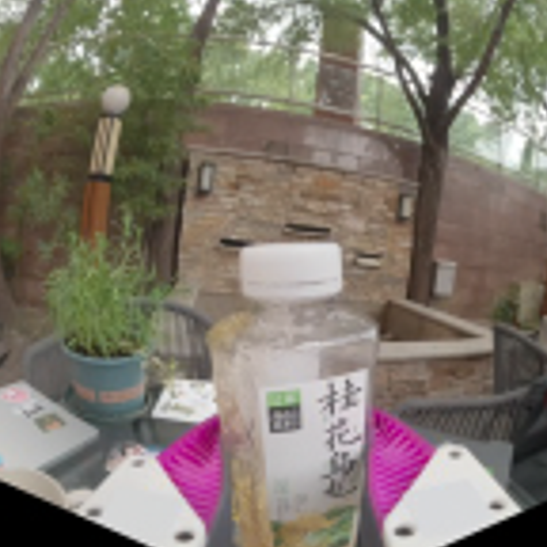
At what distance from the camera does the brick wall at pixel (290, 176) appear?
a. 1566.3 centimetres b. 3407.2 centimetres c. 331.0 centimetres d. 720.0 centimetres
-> c
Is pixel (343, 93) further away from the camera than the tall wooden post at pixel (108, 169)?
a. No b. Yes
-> b
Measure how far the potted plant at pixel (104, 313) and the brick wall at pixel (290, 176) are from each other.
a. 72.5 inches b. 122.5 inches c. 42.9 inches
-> b
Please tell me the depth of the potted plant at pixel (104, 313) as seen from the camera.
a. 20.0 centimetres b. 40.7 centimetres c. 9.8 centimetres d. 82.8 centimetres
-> b
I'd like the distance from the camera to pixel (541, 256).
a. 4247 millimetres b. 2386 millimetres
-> a
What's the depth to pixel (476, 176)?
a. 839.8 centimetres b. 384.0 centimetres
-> b
